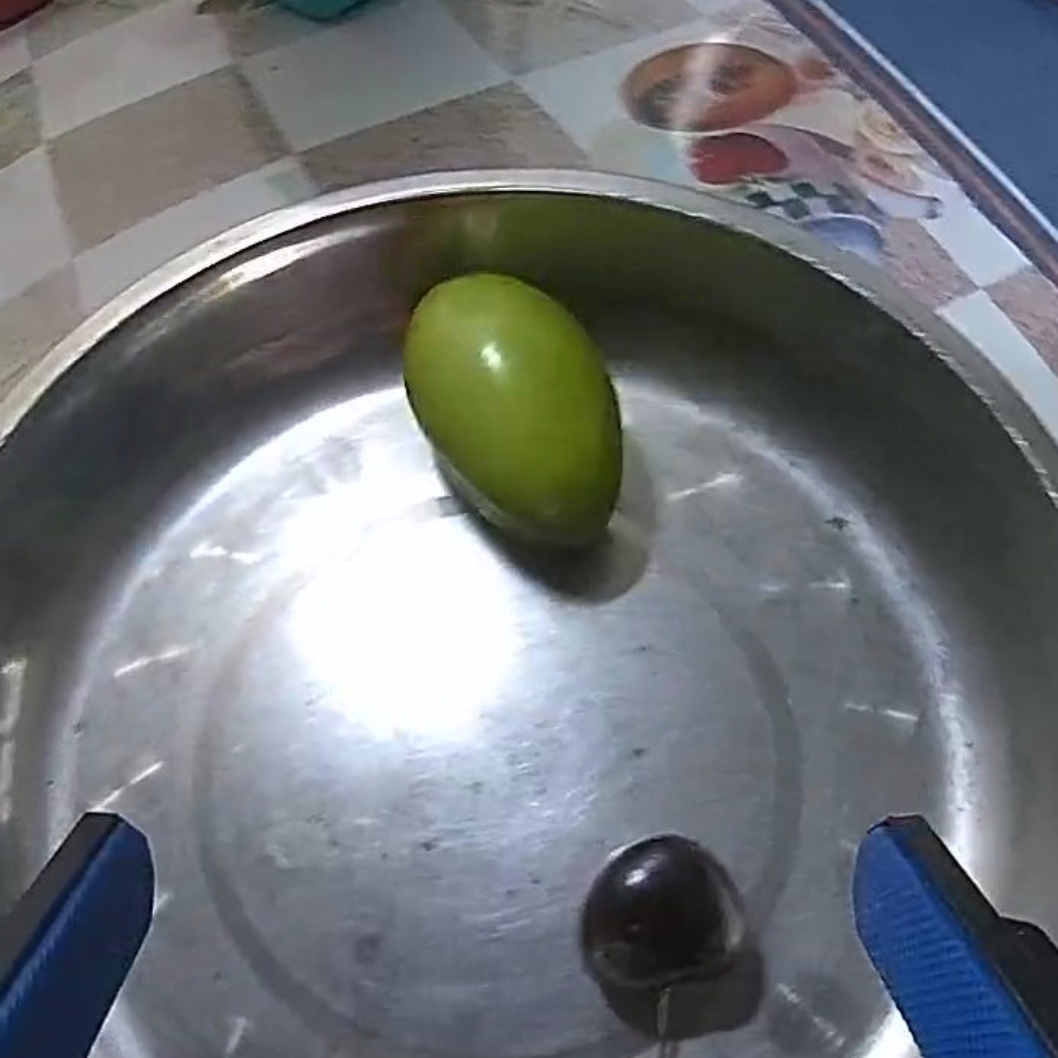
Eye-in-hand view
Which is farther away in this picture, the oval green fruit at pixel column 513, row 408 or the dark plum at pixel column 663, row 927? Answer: oval green fruit
